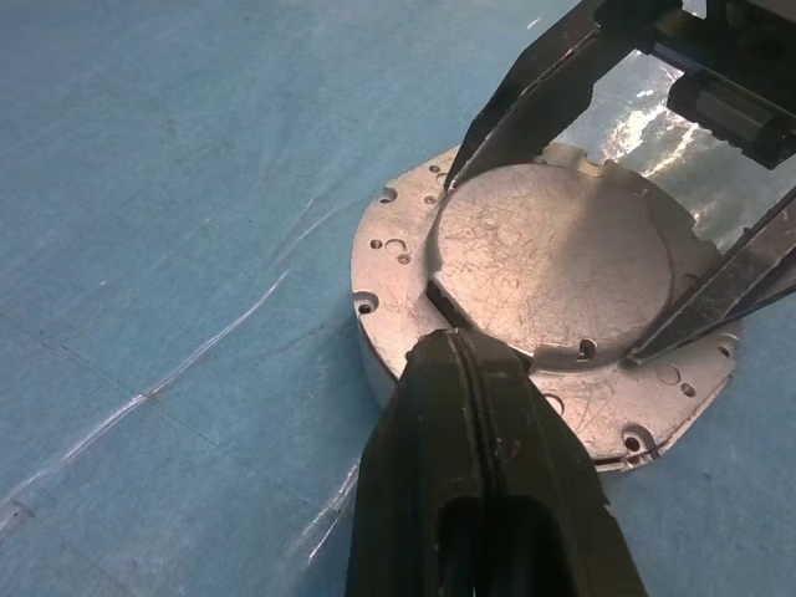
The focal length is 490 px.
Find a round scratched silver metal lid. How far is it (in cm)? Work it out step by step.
Location: (560, 254)
Opposite edges: (355, 239), (734, 351)
Apparent size = sqrt((734 - 355)^2 + (351 - 239)^2) = 395 px
Physical size ≈ 9.4 cm
Distance = focal length * physical size / apparent size = 490 * 9.4 / 395 = 11.7 cm
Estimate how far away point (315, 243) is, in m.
0.17
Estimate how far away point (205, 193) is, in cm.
18.2
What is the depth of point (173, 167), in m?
0.19
